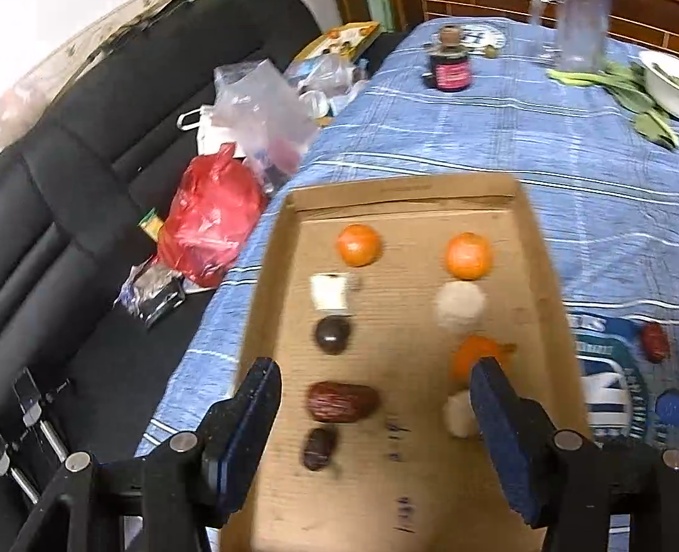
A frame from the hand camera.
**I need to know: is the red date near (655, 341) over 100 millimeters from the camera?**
yep

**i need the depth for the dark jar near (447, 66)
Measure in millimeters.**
431

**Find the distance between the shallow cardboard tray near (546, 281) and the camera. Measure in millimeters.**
244

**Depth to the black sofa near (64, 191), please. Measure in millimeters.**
775

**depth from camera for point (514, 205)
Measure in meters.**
0.308

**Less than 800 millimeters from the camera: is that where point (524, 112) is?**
yep

